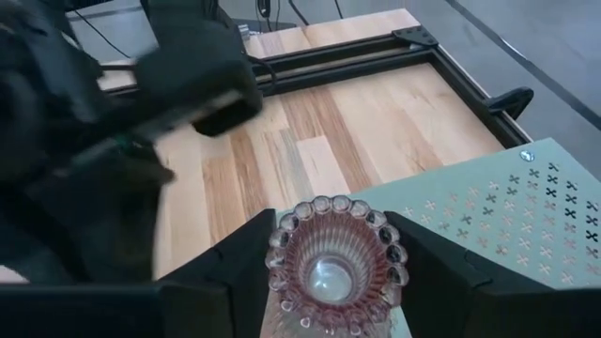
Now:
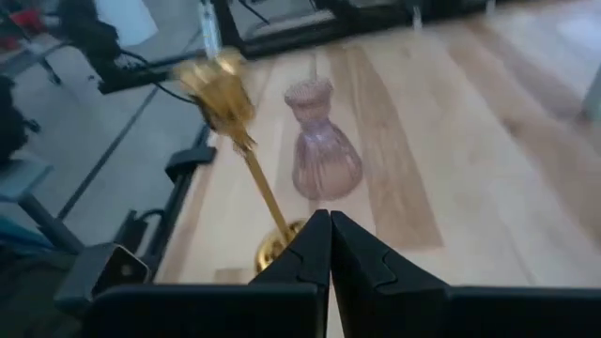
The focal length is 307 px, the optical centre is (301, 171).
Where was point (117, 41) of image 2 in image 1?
out of view
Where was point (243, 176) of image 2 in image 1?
out of view
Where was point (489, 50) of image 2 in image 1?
[239, 174]
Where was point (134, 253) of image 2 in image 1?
out of view
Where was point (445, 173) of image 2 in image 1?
out of view
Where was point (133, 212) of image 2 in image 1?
out of view
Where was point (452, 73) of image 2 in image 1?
[197, 210]
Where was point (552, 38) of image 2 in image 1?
[290, 165]
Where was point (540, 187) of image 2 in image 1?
out of view
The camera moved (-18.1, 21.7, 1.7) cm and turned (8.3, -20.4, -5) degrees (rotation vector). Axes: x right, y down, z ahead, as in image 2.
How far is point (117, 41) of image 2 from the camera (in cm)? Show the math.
Same point in image 1: out of view, so can't triangulate
Depth: about 55.1 cm
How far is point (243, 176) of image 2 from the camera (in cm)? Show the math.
Same point in image 1: out of view, so can't triangulate
Depth: about 32.6 cm
